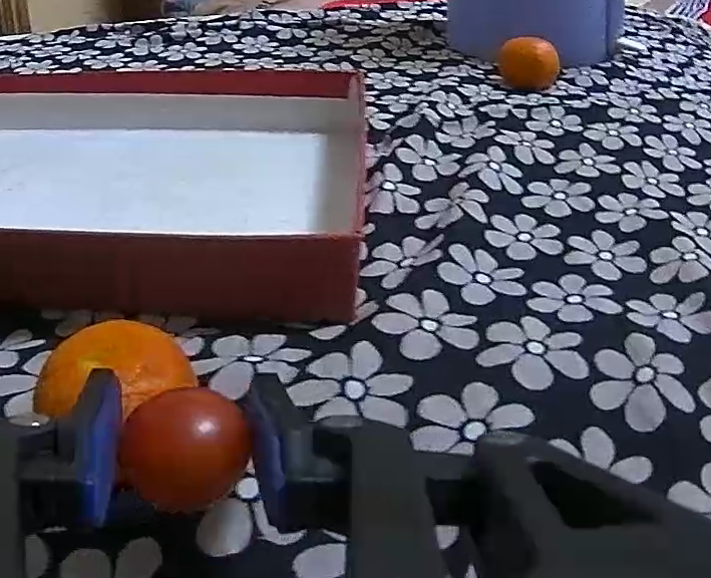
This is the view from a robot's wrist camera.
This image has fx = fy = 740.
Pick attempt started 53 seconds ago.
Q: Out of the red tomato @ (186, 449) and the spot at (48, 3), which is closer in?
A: The red tomato @ (186, 449).
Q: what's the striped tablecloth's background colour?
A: It's floral, not striped; background is black.
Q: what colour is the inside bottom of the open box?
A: The inside bottom of the box is white.
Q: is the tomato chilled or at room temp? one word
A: Unknown
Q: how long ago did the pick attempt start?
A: The pick attempt started 53 seconds ago.
